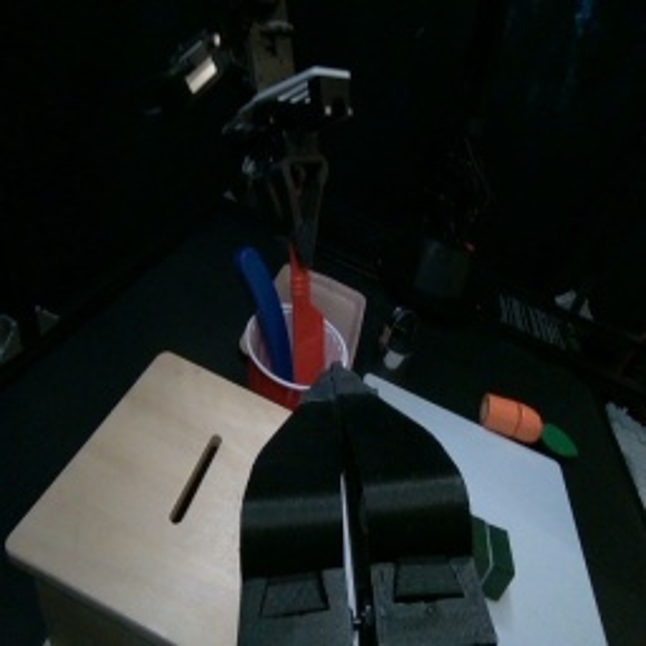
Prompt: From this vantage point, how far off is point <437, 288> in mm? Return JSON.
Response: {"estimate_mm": 713}

